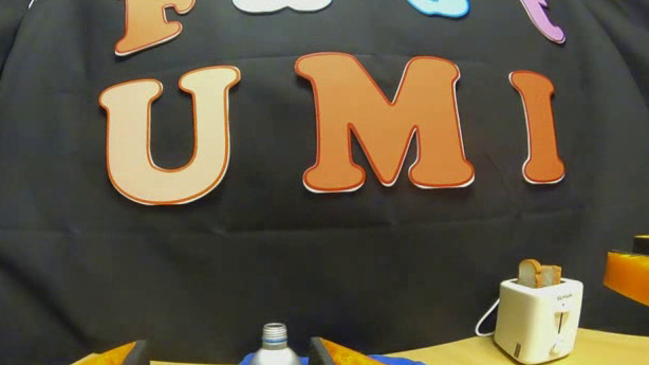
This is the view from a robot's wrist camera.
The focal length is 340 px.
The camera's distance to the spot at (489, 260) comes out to 702 mm.
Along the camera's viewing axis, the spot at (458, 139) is 731 mm out.
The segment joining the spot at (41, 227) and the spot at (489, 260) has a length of 1024 mm.
